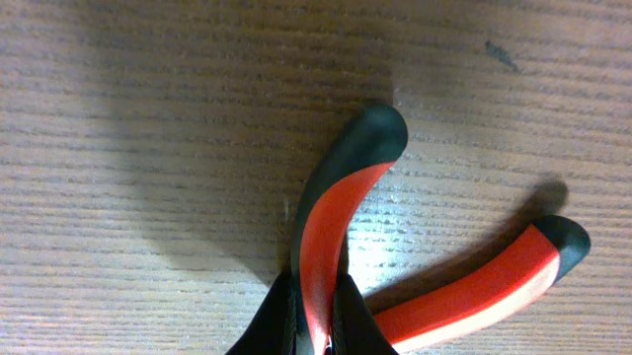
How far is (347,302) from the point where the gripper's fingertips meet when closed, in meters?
0.022

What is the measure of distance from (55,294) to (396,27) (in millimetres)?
116

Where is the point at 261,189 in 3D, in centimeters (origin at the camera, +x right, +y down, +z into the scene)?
(-1.4, 0.3, 8.1)

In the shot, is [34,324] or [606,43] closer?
[606,43]

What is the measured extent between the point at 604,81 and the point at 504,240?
0.155ft

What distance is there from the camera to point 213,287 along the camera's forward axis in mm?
95

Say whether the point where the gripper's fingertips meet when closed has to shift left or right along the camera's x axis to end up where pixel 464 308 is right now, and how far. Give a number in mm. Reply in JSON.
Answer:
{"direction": "right", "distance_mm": 43}

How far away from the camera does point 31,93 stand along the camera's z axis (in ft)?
0.217

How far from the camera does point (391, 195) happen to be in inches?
3.31

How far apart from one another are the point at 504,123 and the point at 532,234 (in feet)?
0.108

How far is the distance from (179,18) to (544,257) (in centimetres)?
10.2

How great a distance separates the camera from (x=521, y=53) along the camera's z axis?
69mm

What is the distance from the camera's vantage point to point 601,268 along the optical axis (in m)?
0.103

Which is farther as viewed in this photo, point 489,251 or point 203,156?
point 489,251

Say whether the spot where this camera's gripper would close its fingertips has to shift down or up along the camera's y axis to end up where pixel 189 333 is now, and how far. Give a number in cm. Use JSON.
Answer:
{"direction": "down", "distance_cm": 1.7}

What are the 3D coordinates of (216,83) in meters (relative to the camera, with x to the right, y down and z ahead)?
(-0.022, -0.020, 0.068)

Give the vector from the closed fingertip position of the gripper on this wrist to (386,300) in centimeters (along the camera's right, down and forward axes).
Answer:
(2.3, 0.5, 0.7)

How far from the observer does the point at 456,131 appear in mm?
77

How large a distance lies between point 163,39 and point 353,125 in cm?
4.2

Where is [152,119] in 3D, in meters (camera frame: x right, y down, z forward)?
(-0.037, -0.013, 0.071)

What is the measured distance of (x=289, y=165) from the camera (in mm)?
78

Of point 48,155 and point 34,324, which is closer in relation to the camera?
point 48,155

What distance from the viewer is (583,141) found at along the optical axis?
81mm

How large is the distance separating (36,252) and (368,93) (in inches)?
3.79

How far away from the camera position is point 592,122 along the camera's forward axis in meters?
0.078
